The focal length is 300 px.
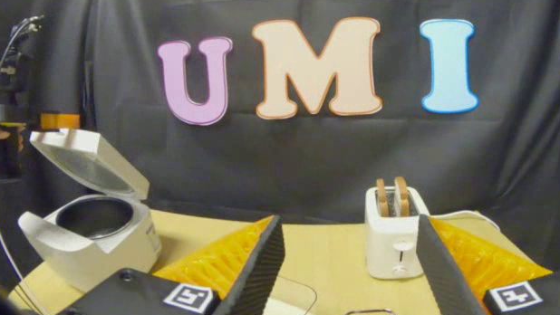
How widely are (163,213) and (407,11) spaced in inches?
40.84

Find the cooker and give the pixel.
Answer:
(92, 232)

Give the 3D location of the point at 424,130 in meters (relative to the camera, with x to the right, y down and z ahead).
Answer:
(0.404, -0.077, 0.736)

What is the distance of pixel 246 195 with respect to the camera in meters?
0.94

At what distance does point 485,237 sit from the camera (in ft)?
1.94

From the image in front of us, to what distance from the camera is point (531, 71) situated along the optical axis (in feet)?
1.86

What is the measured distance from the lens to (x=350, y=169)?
2.745 feet

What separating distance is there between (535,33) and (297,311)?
3.407 ft

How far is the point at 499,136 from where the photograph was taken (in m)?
0.65

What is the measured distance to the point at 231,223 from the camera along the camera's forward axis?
85.5cm

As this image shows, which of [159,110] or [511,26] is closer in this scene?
[511,26]

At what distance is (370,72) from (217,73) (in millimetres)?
454

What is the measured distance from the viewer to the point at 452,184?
28.91 inches

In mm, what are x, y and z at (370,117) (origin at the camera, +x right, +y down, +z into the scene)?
(252, -126, 773)

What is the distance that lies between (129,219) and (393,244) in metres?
0.53

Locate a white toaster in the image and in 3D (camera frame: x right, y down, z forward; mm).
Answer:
(393, 237), at (199, 178, 494)

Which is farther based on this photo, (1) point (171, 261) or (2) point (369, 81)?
(2) point (369, 81)

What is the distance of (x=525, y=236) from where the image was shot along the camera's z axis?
70.2 centimetres
